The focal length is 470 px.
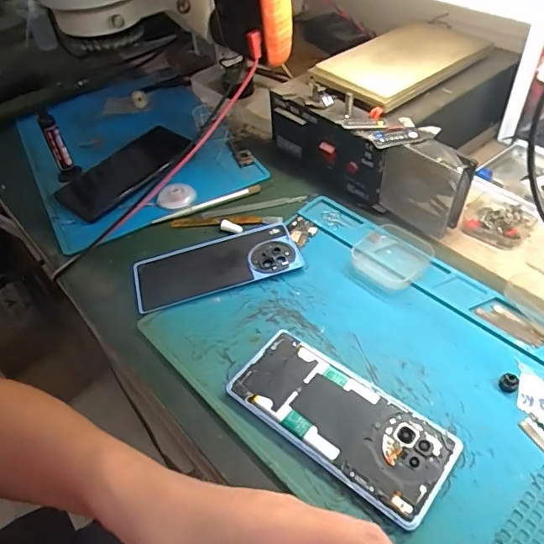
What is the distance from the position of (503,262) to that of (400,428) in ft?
0.704

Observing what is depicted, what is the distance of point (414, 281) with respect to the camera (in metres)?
0.429

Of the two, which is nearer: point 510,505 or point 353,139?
point 510,505

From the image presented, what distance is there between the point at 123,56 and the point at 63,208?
35.7 centimetres

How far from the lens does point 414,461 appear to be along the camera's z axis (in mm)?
322

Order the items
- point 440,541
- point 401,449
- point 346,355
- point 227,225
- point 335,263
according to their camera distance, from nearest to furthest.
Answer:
1. point 440,541
2. point 401,449
3. point 346,355
4. point 335,263
5. point 227,225

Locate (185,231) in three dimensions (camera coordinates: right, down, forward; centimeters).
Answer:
(-9.3, -4.4, 51.2)

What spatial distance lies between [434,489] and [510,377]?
0.354 feet

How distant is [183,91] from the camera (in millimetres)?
723

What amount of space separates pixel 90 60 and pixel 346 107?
0.501 meters

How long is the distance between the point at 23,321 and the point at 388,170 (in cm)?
109.7

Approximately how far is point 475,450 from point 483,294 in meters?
0.145

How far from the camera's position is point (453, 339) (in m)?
0.391

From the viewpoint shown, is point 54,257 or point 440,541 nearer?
point 440,541

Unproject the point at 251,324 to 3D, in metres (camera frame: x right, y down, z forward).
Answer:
(-0.018, 0.047, 0.421)

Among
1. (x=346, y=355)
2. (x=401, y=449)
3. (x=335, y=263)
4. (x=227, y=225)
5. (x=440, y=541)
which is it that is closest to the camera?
(x=440, y=541)

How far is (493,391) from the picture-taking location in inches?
14.15

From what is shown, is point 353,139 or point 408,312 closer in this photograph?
point 408,312

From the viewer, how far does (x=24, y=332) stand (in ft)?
3.970

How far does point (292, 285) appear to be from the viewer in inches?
17.52

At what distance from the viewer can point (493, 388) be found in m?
0.361

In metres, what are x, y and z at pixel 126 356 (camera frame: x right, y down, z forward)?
(-0.124, 0.072, 0.403)

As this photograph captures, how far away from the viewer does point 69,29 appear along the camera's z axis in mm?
494
